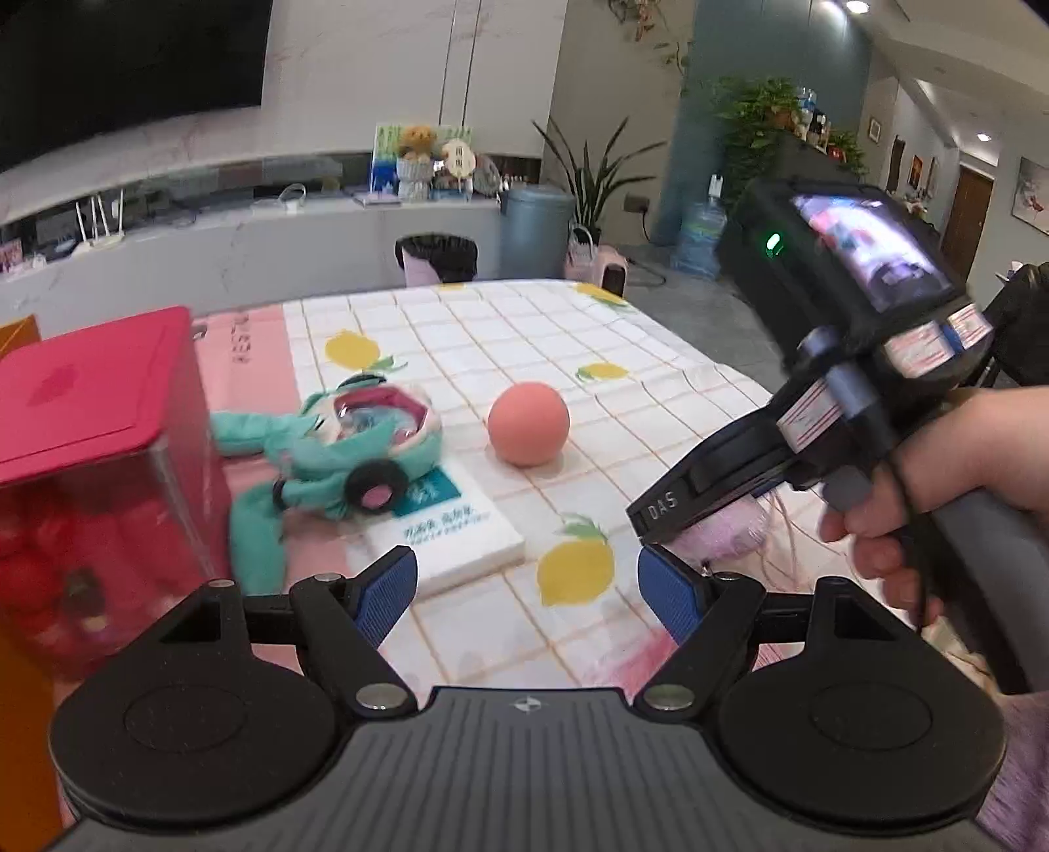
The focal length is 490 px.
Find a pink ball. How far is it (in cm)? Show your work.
Position in the image: (530, 415)
Edge pixels: (528, 382), (528, 466)
Span in pixels = 466 - 382 = 84 px
Real span ≈ 4.9 cm
Distance = focal length × real span / span in pixels = 490 × 4.9 / 84 = 28.6 cm
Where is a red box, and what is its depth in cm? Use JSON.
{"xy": [122, 465], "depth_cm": 11.1}
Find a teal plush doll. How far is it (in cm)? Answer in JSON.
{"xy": [355, 447], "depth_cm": 22.4}
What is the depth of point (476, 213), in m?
1.576
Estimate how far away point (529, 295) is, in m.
0.524
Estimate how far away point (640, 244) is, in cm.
232.5
